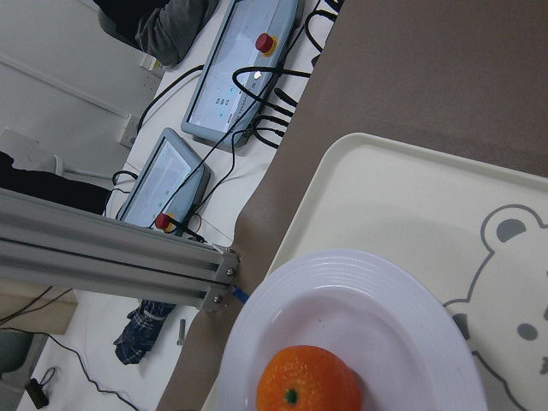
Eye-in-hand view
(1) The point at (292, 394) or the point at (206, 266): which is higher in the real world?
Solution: The point at (292, 394).
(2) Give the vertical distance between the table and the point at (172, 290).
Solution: 62 millimetres.
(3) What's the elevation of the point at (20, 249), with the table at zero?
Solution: 202 millimetres.
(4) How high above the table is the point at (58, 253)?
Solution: 174 millimetres.
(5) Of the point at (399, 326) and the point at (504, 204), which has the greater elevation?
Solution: The point at (399, 326).
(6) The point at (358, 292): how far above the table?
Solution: 56 millimetres.
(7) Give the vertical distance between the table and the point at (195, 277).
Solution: 41 millimetres.
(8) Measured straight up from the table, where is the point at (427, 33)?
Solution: 0 millimetres.
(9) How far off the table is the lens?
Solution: 279 millimetres.
